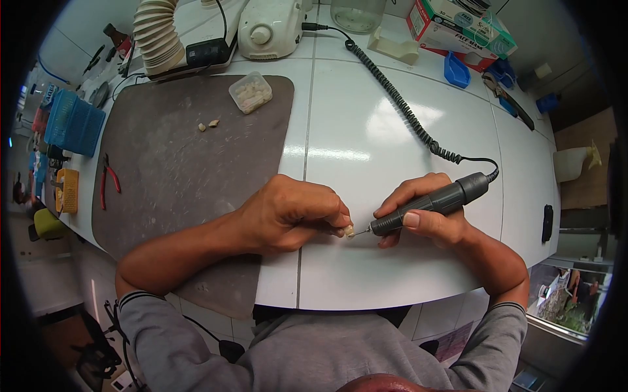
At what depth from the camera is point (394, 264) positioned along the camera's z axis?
0.837 ft

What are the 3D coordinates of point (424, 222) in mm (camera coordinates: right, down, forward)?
(103, 31, 170)

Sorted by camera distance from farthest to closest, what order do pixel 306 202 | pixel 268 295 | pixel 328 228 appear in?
pixel 268 295
pixel 328 228
pixel 306 202

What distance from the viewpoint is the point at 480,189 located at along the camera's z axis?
160mm

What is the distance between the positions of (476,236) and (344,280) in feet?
0.652

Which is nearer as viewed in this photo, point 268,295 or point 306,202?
point 306,202

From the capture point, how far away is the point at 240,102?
26.6 cm

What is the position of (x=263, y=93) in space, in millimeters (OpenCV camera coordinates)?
(-80, -144, 268)

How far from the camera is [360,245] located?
261 millimetres

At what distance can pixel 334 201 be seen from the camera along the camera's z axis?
0.594 feet

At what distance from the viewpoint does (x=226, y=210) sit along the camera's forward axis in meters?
0.264

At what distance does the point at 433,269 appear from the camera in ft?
0.814

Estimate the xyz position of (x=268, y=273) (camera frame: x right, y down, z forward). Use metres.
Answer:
(-0.067, 0.118, 0.261)

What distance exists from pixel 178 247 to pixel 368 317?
379 millimetres

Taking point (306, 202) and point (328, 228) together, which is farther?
point (328, 228)

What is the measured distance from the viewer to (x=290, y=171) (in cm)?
27.1

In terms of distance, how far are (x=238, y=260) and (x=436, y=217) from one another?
25.4 centimetres

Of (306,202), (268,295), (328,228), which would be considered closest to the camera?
(306,202)

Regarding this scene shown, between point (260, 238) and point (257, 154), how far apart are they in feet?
0.420

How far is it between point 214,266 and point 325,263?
0.538ft

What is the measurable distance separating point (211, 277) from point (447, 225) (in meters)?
0.318

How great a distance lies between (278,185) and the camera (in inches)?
7.50
